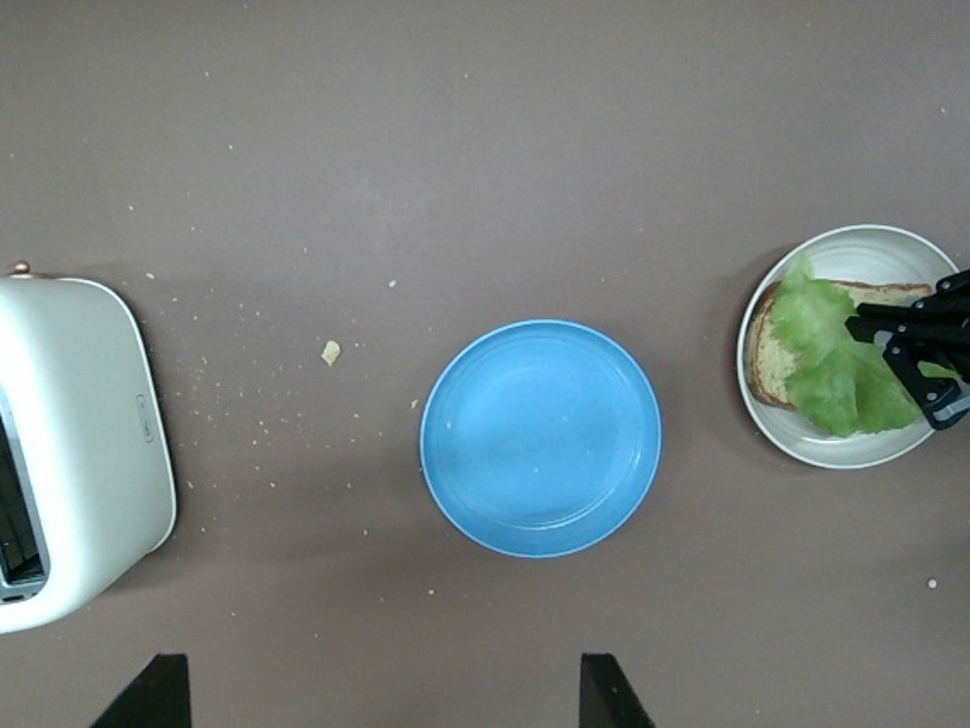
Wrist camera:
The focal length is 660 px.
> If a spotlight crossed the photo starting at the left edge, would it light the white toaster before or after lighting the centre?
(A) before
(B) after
(A)
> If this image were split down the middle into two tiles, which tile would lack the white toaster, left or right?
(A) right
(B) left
(A)
